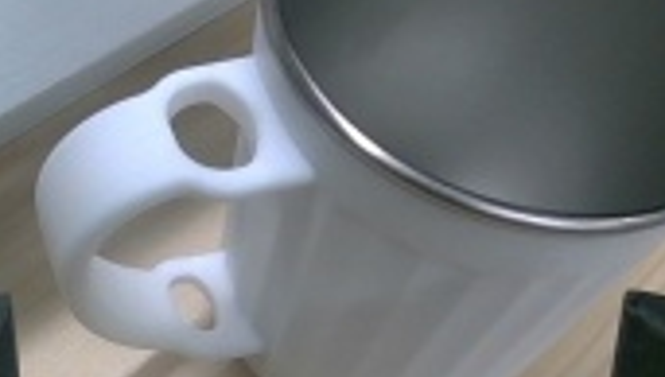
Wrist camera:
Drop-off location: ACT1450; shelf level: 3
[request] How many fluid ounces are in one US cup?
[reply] There are 8 US fluid ounces in one US cup.
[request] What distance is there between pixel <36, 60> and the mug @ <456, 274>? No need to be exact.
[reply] 15 centimeters
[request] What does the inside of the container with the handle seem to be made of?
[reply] Metal, likely stainless steel
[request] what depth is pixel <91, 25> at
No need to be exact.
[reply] 25 centimeters
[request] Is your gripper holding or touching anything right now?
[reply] It doesn't appear to be
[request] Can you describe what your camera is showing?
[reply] A close-up from above of a white mug with a metal interior and a handle with two oval holes, on a light wood-look surface, with dark gripper tips at the lower corners.
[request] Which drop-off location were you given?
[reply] ACT1450
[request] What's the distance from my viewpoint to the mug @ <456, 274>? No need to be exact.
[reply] 14 centimeters
